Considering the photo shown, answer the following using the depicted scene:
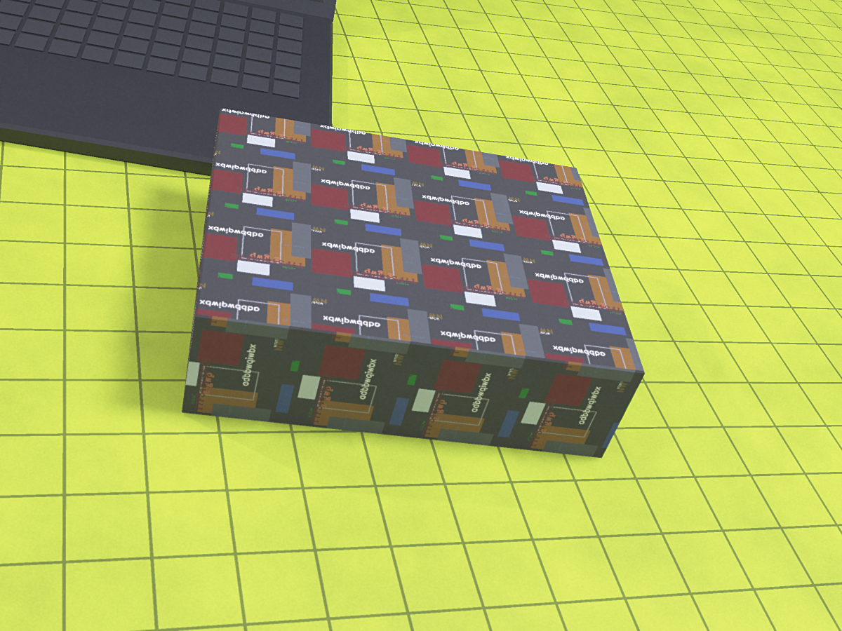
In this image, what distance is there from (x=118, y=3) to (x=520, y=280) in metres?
0.366

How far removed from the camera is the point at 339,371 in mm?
465

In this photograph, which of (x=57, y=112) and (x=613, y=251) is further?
(x=613, y=251)

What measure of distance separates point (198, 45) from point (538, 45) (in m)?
0.280

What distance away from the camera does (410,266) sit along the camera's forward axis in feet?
1.630

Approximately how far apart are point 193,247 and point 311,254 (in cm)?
10.2

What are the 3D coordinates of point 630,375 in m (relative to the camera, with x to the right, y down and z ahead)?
(0.092, 0.026, 0.480)

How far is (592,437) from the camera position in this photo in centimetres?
50.4

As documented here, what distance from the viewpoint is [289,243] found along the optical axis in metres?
0.488

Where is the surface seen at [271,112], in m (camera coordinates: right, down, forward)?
(-0.090, -0.122, 0.656)

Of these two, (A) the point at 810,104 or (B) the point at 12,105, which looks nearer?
(B) the point at 12,105

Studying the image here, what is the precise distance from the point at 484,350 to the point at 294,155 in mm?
151

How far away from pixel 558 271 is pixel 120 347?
206mm

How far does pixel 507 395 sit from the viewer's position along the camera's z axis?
482 mm

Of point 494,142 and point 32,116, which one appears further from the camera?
point 494,142

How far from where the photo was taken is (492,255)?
0.519m

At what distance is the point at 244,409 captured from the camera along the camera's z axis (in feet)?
1.559

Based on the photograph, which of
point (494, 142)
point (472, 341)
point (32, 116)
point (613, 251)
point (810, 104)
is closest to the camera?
point (472, 341)

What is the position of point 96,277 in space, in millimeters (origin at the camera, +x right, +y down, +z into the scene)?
(-156, -18, 527)

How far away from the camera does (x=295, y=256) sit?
1.581 feet

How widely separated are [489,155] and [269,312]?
19.0 cm

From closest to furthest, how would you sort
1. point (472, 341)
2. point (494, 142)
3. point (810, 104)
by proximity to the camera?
point (472, 341)
point (494, 142)
point (810, 104)

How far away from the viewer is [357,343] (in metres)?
0.455
